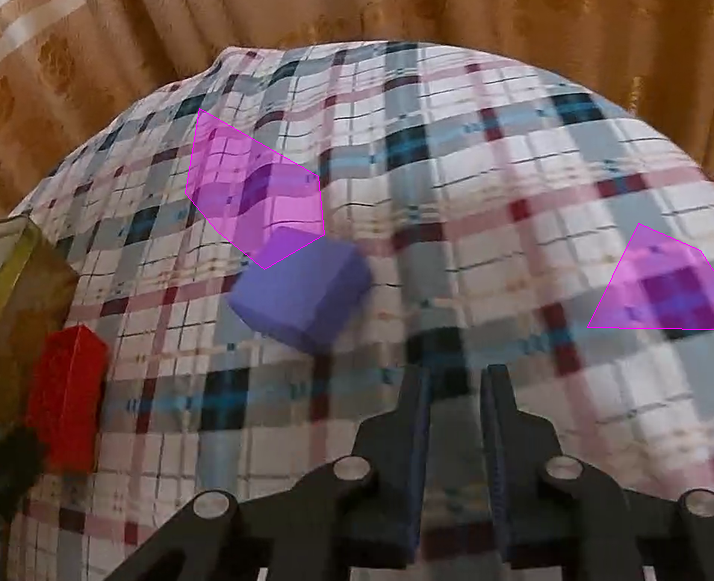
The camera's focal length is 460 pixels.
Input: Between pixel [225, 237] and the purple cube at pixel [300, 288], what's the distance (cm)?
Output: 7.4
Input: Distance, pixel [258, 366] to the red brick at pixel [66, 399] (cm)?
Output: 8.8
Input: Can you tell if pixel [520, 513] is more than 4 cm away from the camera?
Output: Yes.
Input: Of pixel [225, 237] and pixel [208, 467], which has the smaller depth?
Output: pixel [208, 467]
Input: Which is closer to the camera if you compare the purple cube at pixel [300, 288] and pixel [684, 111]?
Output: purple cube at pixel [300, 288]
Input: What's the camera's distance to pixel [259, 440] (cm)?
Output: 14.8
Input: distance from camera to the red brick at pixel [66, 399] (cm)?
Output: 15.9
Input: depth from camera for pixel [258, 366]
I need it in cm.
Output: 16.5
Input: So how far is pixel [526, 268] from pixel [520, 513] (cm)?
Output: 9.8
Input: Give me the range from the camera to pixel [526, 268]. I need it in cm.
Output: 14.6
